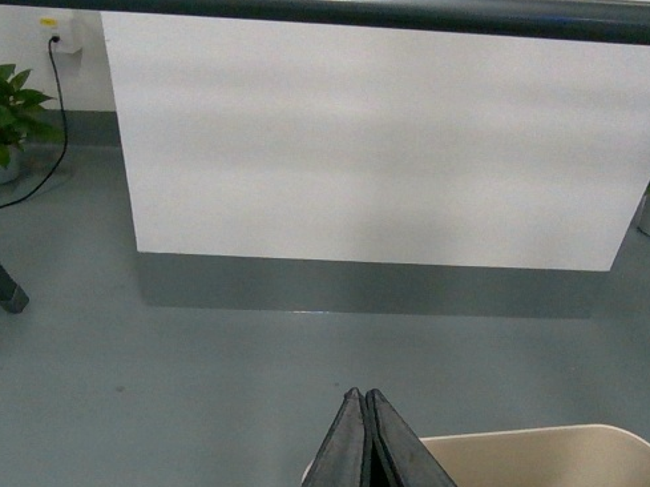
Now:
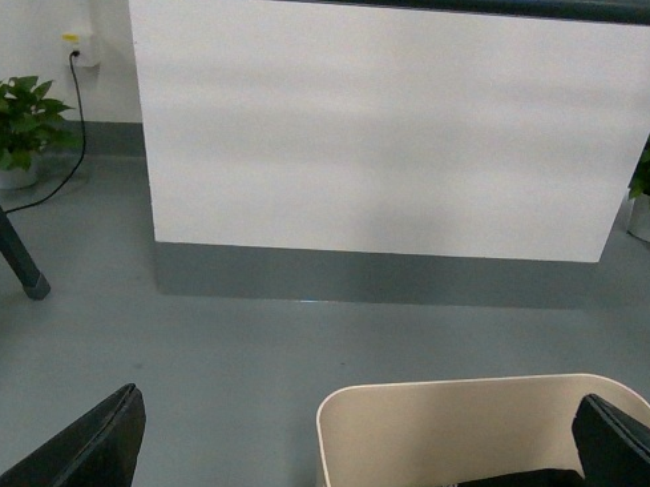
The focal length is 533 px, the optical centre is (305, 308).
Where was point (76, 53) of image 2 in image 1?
[55, 39]
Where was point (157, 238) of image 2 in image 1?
[139, 249]
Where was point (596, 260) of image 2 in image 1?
[607, 268]
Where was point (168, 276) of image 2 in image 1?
[153, 286]
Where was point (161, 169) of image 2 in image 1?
[142, 176]
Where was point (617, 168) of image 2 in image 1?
[634, 174]
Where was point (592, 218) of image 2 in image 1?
[604, 226]
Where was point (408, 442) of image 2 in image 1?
out of view
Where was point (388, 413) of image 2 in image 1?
hidden
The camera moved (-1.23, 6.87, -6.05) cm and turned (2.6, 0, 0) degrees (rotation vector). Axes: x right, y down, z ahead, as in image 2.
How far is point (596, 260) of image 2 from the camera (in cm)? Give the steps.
Match in image 1: (607, 268)
Lens distortion: small
Without the rotation = (607, 268) rotated by (-2.6, 0, 0) degrees = (606, 292)
Parallax in y = 292 - 260 = 32 px
Pixels from centre = 292 - 308 = -16 px
Depth = (focal length * move down - pixels from centre * move ahead) / parallax = (533 * 6.87 - (-16) * (-6.05)) / 32 = (3661.71 - 96.8) / 32 = 3564.91 / 32 = 111.4 cm
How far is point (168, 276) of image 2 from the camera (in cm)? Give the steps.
Match in image 1: (153, 286)
Lens distortion: small
Without the rotation = (153, 286) rotated by (-2.6, 0, 0) degrees = (153, 310)
Parallax in y = 310 - 276 = 34 px
Pixels from centre = 310 - 308 = 2 px
Depth = (focal length * move down - pixels from centre * move ahead) / parallax = (533 * 6.87 - 2 * (-6.05)) / 34 = (3661.71 - (-12.1)) / 34 = 3673.81 / 34 = 108.1 cm
